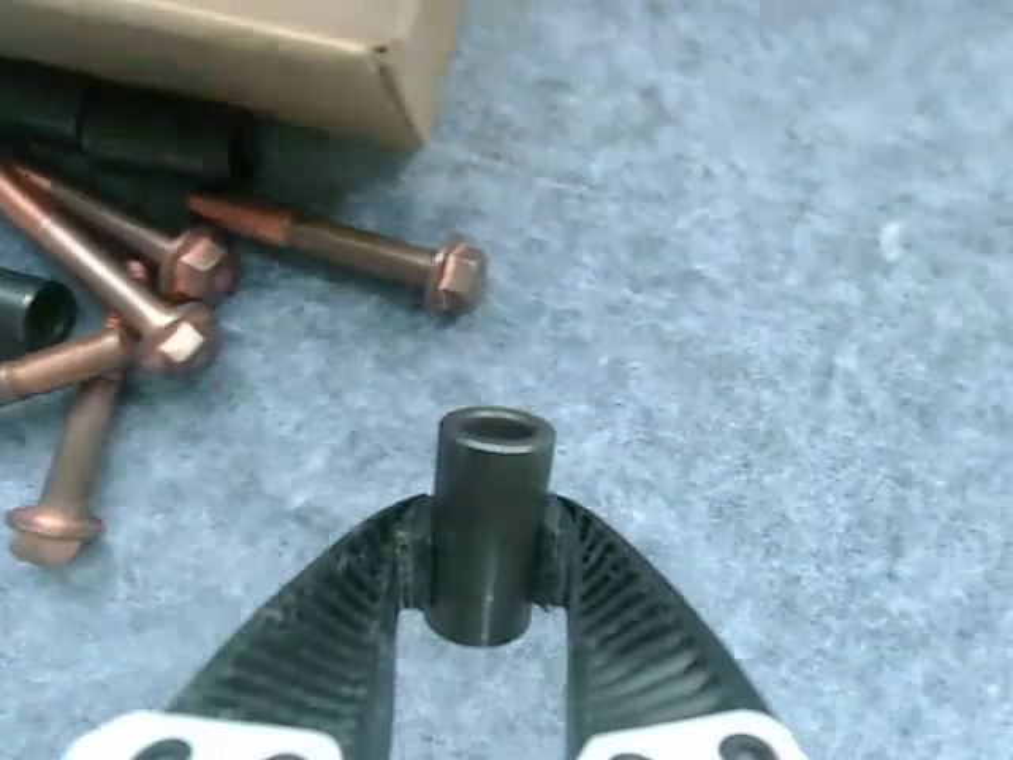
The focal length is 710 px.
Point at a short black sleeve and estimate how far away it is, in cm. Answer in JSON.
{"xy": [493, 474], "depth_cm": 10.8}
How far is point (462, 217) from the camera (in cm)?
17.6
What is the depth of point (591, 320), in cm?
17.5
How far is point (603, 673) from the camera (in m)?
0.09
